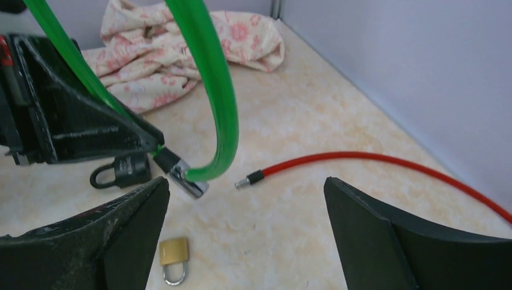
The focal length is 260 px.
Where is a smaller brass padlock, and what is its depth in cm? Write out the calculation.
Pixel: (173, 247)
Edge pixels: (160, 262), (187, 260)
Size in the image = √((187 - 160)² + (262 - 260)²) = 27 px
Physical size ≈ 3.5 cm
Depth = focal length × physical size / size in the image = 260 × 3.5 / 27 = 33.7 cm
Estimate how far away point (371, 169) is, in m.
0.467
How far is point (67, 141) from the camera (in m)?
0.216
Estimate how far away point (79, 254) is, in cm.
7.1
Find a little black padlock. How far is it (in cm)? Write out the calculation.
Pixel: (130, 165)
Edge pixels: (90, 178), (149, 166)
Size in the image = √((149 - 90)² + (178 - 166)²) = 60 px
Physical size ≈ 9.1 cm
Depth = focal length × physical size / size in the image = 260 × 9.1 / 60 = 39.4 cm
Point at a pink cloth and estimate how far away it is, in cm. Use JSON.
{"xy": [143, 66], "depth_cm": 50.2}
